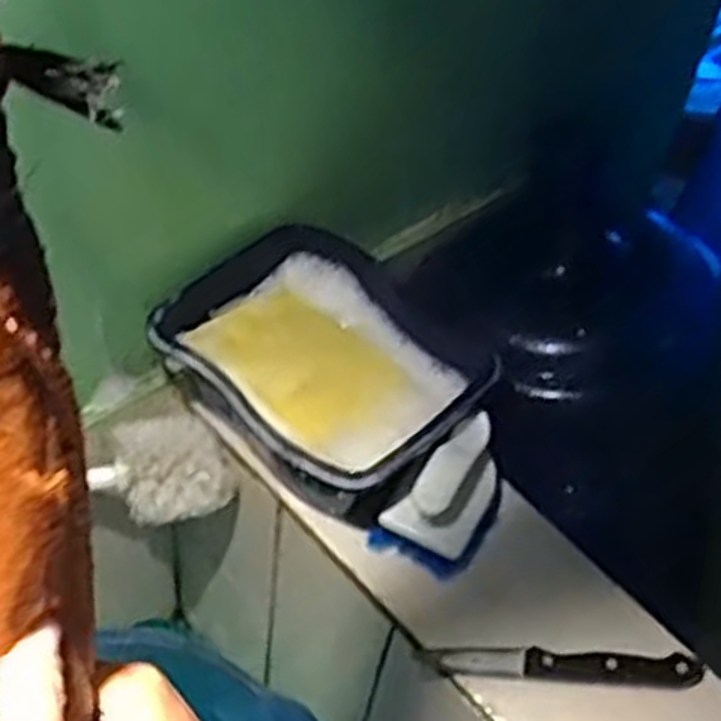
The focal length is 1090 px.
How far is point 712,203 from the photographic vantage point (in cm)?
120.2

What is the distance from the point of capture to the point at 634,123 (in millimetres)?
1156

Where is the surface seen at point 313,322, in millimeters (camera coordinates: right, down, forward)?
(-34, -27, 790)

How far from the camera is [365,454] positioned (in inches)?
27.77

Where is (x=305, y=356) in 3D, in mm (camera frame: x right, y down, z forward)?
(-39, -2, 770)

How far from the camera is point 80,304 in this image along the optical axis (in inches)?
29.32

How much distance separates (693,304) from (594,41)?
0.382 m

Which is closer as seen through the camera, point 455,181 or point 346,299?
point 346,299

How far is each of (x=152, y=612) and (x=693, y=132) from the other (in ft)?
2.472

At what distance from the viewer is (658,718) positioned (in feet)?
2.180

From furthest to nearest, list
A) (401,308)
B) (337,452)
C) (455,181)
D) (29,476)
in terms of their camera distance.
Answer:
(455,181) > (401,308) > (337,452) > (29,476)

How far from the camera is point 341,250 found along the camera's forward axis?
0.793m

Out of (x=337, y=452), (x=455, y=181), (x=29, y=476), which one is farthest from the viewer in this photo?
(x=455, y=181)

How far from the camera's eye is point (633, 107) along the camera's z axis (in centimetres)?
116.3

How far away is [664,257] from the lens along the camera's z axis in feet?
2.811

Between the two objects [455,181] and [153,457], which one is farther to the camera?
[455,181]

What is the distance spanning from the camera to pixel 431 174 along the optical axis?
43.90 inches

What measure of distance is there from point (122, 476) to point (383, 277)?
234mm

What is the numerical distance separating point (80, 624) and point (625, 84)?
0.917 metres

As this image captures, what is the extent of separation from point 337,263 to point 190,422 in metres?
0.157

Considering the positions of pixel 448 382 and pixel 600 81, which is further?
pixel 600 81

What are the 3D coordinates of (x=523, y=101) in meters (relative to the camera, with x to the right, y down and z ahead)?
(0.158, -0.252, 1.098)

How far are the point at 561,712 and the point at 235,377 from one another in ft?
0.980
